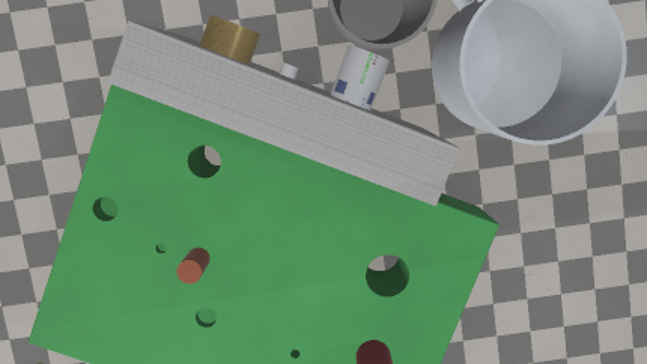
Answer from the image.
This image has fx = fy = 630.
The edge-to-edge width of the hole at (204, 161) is 17mm.
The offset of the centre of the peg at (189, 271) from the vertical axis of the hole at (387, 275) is 102mm.
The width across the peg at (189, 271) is 12mm.
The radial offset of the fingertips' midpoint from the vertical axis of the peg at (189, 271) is 83mm.
